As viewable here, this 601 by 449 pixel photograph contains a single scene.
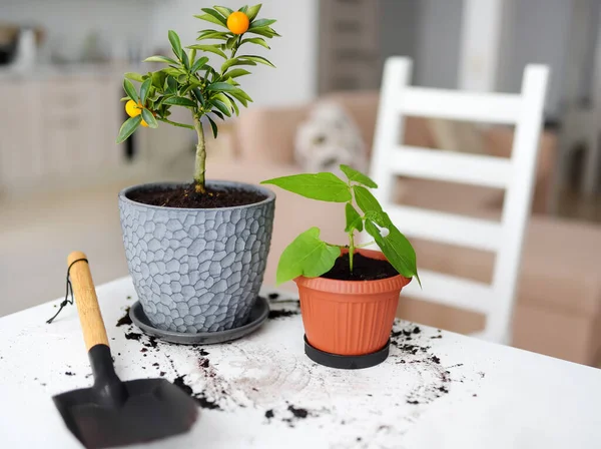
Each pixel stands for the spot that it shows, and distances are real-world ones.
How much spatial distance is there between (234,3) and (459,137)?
2.93m

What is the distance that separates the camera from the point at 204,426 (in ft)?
1.88

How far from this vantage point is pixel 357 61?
5844mm

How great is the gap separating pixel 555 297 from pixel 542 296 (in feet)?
0.14

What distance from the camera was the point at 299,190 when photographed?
65 cm

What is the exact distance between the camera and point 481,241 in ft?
4.09

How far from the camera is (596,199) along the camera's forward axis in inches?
208

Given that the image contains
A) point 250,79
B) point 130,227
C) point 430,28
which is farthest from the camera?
point 430,28

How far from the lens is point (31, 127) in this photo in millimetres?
4602

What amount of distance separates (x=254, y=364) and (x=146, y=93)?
1.00 ft

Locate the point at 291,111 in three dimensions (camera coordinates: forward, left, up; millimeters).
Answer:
(2805, 37, 492)

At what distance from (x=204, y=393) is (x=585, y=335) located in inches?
66.8

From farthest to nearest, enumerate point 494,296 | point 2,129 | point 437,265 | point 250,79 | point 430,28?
point 430,28, point 250,79, point 2,129, point 437,265, point 494,296

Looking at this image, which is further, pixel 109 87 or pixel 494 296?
pixel 109 87

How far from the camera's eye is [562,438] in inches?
22.5

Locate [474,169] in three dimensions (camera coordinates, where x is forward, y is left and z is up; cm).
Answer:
(128, -35, 11)

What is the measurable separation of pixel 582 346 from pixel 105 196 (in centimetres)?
355

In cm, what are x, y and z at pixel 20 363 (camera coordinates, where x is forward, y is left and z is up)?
(68, 30, -15)

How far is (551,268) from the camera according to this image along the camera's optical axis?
207 centimetres

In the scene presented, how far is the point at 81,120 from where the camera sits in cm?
495

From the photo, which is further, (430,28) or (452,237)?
(430,28)

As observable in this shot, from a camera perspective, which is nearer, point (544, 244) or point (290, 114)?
point (544, 244)

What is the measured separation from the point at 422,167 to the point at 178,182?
2.09 ft
